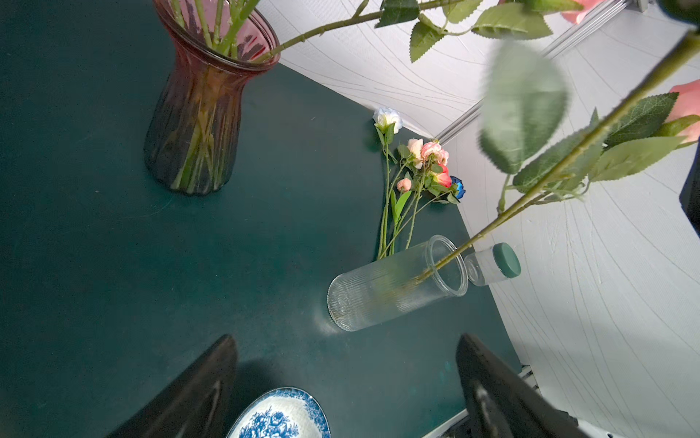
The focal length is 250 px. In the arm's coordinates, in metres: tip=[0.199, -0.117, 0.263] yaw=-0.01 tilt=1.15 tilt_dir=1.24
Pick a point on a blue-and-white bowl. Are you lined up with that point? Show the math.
Blue-and-white bowl: at (285, 414)
Going straight down, the gripper lands at: (213, 370)
Error right in the picture ≈ 0.082 m
Error up in the picture ≈ -0.039 m
Picture right, in the arm's axes = (cos(yaw), sin(yaw)) = (cos(-0.01), sin(-0.01)) = (1.000, -0.010)
Picture up, in the arm's axes = (-sin(yaw), cos(yaw)) = (0.010, 1.000)
Move = error right * picture right + error up * picture up = 0.082 * (1.000, -0.010) + (-0.039) * (0.010, 1.000) = (0.082, -0.040) m
Goal = tip + move = (0.199, -0.117) + (0.082, -0.040) = (0.281, -0.157) m
Length of the move = sqrt(0.082^2 + (-0.040)^2) = 0.091 m
Lined up (within 0.02 m)? 0.091 >= 0.02, so no
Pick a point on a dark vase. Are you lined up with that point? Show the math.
Dark vase: at (190, 143)
Going straight down, the gripper lands at: (213, 370)
Error right in the picture ≈ -0.094 m
Error up in the picture ≈ 0.201 m
Picture right, in the arm's axes = (cos(yaw), sin(yaw)) = (cos(-0.01), sin(-0.01)) = (1.000, -0.010)
Picture up, in the arm's axes = (-sin(yaw), cos(yaw)) = (0.010, 1.000)
Move = error right * picture right + error up * picture up = -0.094 * (1.000, -0.010) + 0.201 * (0.010, 1.000) = (-0.092, 0.202) m
Goal = tip + move = (0.199, -0.117) + (-0.092, 0.202) = (0.107, 0.085) m
Length of the move = sqrt((-0.092)^2 + 0.202^2) = 0.222 m
Lined up (within 0.02 m)? 0.222 >= 0.02, so no
